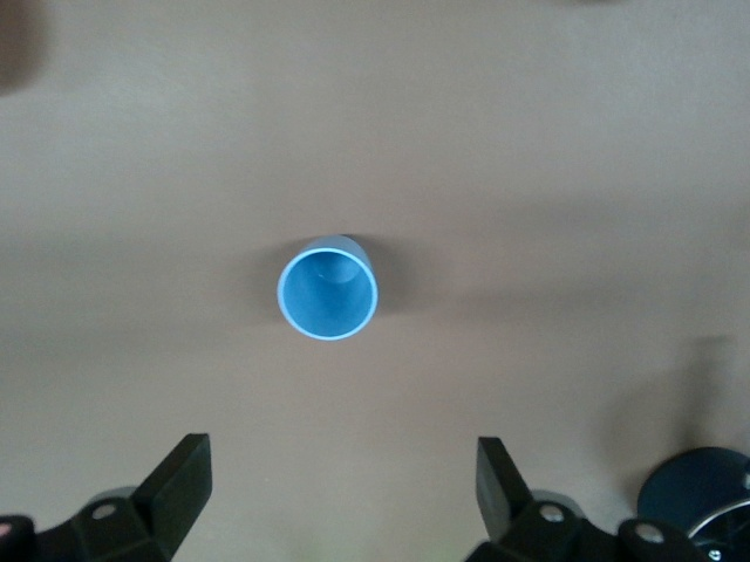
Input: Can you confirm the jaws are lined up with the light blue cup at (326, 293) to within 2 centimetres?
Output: No.
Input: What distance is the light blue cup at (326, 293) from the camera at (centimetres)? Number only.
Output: 45
